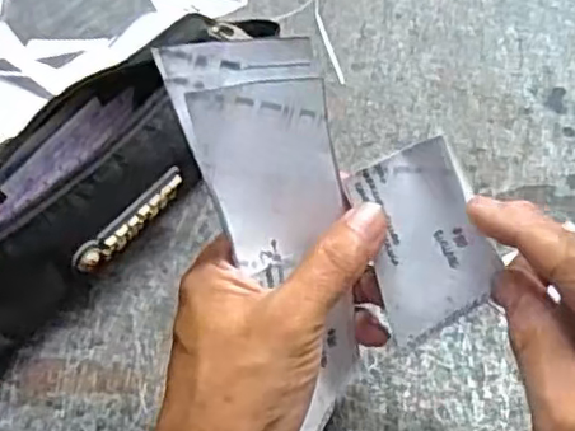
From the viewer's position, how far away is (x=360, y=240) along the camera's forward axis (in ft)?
1.012

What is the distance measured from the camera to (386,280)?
32.5 cm

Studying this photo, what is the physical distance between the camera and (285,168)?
1.025 feet

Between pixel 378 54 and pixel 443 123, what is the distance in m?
0.068

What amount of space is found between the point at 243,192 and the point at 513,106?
233mm

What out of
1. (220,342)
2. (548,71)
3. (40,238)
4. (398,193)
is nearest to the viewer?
(220,342)

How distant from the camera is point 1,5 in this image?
55.2 cm

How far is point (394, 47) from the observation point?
0.508 metres

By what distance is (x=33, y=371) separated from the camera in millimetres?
407

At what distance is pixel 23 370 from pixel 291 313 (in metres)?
0.180

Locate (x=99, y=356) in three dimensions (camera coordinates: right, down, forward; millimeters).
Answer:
(-91, 69, 408)

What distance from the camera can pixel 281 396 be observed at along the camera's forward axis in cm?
28.4

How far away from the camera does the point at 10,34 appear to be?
539 millimetres

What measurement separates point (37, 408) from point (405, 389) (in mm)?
174

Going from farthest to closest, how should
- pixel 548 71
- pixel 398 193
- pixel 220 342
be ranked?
pixel 548 71 → pixel 398 193 → pixel 220 342

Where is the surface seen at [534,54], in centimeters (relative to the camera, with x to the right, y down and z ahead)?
(15.5, -10.1, 49.7)

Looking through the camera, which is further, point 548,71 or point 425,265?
point 548,71

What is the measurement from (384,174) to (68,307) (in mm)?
194

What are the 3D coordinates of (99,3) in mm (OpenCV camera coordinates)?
(-126, -143, 554)

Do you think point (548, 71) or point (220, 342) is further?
point (548, 71)

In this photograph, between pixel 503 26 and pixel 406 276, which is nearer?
pixel 406 276

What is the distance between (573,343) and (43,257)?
0.240 metres

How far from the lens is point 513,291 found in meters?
0.300
